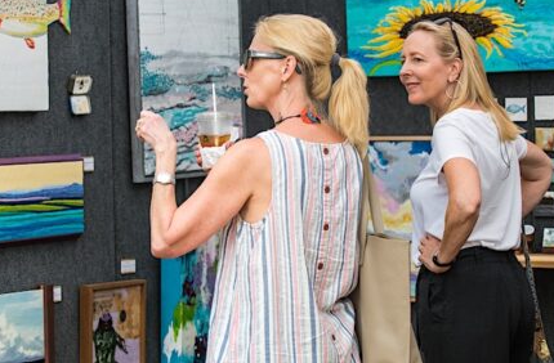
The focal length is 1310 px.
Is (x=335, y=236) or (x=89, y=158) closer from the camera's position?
(x=335, y=236)

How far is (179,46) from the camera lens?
5088 mm

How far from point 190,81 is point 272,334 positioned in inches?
96.7

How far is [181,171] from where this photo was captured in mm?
5193

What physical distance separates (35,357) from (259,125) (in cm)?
152

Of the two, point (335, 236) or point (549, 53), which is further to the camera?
point (549, 53)

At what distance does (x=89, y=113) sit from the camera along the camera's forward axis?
15.9 feet

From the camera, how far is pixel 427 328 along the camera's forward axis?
359 cm

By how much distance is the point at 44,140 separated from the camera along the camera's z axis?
185 inches

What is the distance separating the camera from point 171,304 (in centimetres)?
513

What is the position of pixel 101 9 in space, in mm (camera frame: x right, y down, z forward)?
(-656, -642, 4902)

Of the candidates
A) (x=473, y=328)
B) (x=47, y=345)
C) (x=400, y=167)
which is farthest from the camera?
(x=400, y=167)

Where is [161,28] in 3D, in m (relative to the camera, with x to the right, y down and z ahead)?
(-0.44, -0.59, 5.03)

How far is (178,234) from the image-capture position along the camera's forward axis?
2761 mm

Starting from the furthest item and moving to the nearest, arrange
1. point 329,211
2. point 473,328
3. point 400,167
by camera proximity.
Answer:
point 400,167 → point 473,328 → point 329,211

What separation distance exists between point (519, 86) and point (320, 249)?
106 inches

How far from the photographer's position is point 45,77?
466 cm

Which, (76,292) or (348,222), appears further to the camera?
(76,292)

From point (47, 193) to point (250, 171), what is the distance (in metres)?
2.01

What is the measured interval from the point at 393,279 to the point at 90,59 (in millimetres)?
2194

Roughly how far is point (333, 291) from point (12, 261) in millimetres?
1973

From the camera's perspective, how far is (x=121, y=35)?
16.3ft

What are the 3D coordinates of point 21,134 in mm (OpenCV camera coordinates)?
(-901, -166, 4625)
